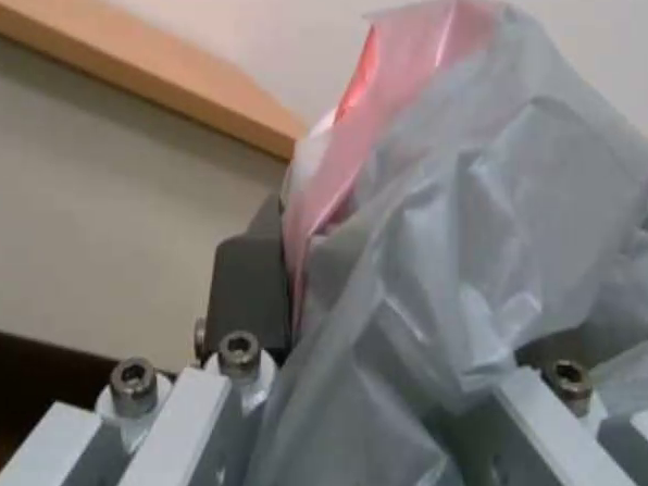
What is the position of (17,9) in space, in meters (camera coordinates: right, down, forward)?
(-0.168, -0.096, 0.271)

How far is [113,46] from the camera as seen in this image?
32.4 centimetres

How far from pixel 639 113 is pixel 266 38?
66.8cm

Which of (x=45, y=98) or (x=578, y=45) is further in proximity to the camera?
(x=578, y=45)

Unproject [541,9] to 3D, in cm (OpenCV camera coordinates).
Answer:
(32.2, -26.1, 81.8)

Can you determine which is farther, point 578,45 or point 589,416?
point 578,45

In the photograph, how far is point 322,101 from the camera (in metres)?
0.71

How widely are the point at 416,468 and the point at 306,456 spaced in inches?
0.75

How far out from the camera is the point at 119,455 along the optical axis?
0.294 ft

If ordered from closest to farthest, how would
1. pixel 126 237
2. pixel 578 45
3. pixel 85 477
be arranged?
pixel 85 477
pixel 126 237
pixel 578 45

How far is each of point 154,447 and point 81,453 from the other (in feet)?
0.04

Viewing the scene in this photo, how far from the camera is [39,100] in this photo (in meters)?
0.29

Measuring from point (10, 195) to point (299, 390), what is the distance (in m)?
0.28

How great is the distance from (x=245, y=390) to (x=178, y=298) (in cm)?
27.8

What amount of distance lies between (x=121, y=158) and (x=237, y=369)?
25.3 cm

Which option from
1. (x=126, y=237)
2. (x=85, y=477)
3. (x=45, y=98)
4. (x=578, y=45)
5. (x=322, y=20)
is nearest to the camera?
(x=85, y=477)

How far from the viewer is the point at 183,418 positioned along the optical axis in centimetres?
8.5

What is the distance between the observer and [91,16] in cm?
39.4

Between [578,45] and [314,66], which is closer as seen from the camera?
[314,66]

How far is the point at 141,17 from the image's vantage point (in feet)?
1.93

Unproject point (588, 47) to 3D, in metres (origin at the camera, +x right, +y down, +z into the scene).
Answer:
(0.412, -0.231, 0.872)

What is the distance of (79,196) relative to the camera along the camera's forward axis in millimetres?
317

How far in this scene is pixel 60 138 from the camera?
0.993 ft
